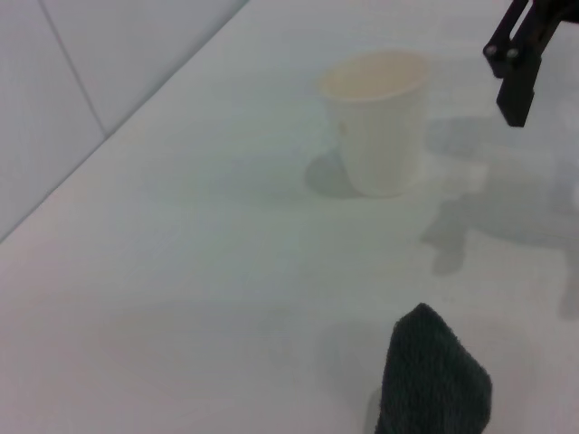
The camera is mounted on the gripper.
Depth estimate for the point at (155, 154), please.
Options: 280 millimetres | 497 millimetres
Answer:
497 millimetres
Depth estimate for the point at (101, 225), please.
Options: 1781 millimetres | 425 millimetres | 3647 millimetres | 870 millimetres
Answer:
425 millimetres
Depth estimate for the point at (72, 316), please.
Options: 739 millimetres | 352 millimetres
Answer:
352 millimetres
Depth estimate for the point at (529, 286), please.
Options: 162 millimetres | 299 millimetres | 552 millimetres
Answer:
299 millimetres
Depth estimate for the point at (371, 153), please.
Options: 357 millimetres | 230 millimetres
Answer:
357 millimetres
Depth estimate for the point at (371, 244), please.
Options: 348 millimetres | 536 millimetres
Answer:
348 millimetres
